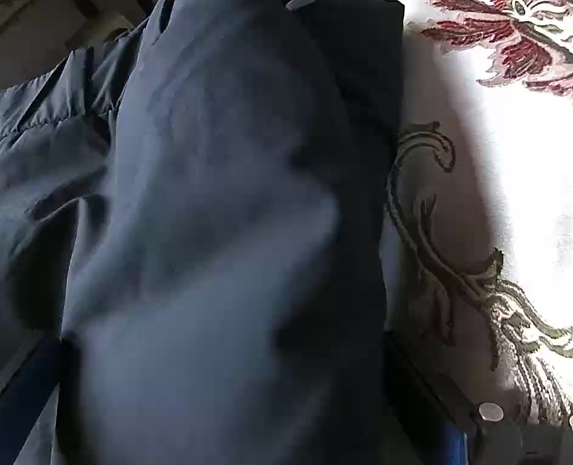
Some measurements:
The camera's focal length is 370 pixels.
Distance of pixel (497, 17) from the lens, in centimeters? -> about 14.7 cm
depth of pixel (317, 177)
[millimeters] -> about 81 mm
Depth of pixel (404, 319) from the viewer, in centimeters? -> about 10.7 cm
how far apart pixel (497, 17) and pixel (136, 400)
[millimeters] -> about 222 mm
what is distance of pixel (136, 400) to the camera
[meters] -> about 0.072 m
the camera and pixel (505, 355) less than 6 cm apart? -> no
